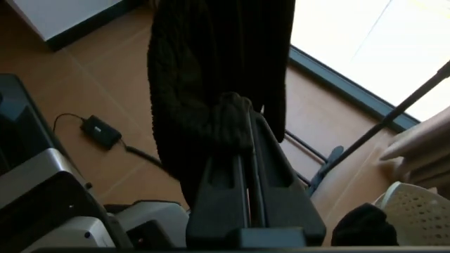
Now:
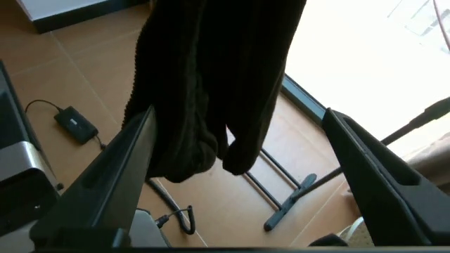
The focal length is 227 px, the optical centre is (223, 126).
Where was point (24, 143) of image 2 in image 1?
[50, 150]
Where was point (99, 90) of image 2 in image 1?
[116, 95]
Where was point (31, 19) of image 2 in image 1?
[45, 39]
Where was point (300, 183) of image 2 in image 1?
[327, 157]
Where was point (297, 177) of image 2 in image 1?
[323, 152]
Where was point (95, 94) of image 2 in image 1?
[112, 100]
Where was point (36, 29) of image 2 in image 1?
[49, 48]
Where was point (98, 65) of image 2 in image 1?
[110, 72]
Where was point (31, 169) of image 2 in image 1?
[61, 172]
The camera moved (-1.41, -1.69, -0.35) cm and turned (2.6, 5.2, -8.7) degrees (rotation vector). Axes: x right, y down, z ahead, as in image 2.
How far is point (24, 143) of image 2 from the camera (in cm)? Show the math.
Same point in image 1: (50, 150)
Lens distortion: small
With the camera's turn undone = (50, 150) rotated by (-2.6, -5.2, 8.7) degrees = (12, 132)
Shift in x = 12 - 24 = -12 px
Pixels from centre = 12 - 223 = -211 px
Depth = (focal length × move right - pixels from centre × move ahead) / shift = (227 × (-1.41) - (-211) × (-0.35)) / (-12) = (-320.07 - 73.85) / (-12) = -393.92 / (-12) = 32.8 cm
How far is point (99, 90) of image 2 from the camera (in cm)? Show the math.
Same point in image 1: (116, 95)
Lens distortion: small
With the camera's turn undone = (116, 95) rotated by (-2.6, -5.2, 8.7) degrees = (96, 86)
Shift in y = 86 - 90 = -4 px, too small to triangulate
Estimated depth ≈ 129.2 cm
